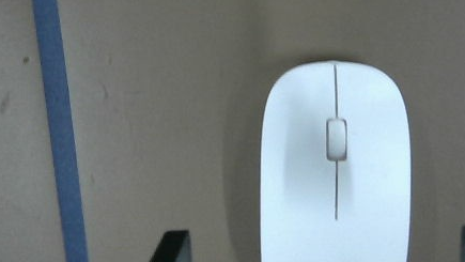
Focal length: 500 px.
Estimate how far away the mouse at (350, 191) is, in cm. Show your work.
Physical size ≈ 5.9 cm
Edges: (260, 191), (409, 191)
Size in the image = 409 - 260 = 149 px
Distance = focal length * physical size / size in the image = 500 * 5.9 / 149 = 19.8 cm
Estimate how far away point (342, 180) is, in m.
0.20
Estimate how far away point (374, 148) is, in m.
0.19
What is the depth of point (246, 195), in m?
0.21
